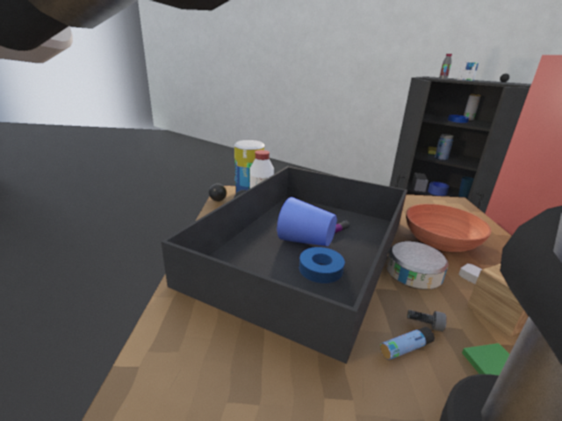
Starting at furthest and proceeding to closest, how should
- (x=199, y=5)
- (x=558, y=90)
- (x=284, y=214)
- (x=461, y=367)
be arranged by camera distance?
1. (x=558, y=90)
2. (x=284, y=214)
3. (x=461, y=367)
4. (x=199, y=5)

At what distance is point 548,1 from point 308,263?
265.4 centimetres

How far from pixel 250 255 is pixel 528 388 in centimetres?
38.1

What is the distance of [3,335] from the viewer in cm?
135.9

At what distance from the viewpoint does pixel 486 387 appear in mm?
296

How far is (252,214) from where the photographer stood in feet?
2.041

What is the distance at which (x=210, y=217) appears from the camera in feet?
1.638

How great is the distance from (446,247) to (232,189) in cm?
47.9

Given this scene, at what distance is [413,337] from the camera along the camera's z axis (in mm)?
368

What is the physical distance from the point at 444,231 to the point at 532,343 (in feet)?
1.450

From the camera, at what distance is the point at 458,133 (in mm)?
1888

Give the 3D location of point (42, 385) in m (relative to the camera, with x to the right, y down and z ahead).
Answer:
(-0.864, 0.635, 1.168)

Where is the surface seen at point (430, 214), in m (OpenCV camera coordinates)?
(0.300, 0.008, 0.646)

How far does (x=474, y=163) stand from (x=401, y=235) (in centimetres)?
144.0

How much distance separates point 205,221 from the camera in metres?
0.492

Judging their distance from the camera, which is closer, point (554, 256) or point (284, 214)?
point (554, 256)

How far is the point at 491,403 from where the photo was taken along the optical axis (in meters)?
0.258

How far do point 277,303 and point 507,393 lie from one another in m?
0.216

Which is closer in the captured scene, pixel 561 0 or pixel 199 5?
pixel 199 5

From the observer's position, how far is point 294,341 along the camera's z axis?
14.83 inches

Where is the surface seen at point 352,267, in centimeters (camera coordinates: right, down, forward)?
(11.4, 9.0, 51.2)

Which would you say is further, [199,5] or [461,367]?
[461,367]

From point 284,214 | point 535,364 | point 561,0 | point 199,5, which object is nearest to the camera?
point 199,5
